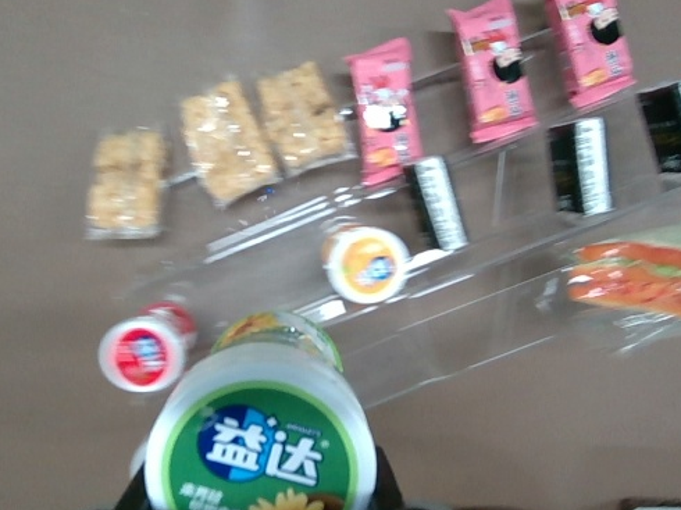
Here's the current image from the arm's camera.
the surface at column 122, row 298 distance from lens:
54.2 centimetres
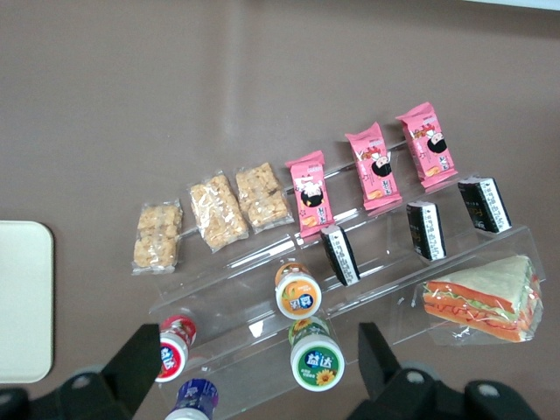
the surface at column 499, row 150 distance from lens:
58.6 centimetres
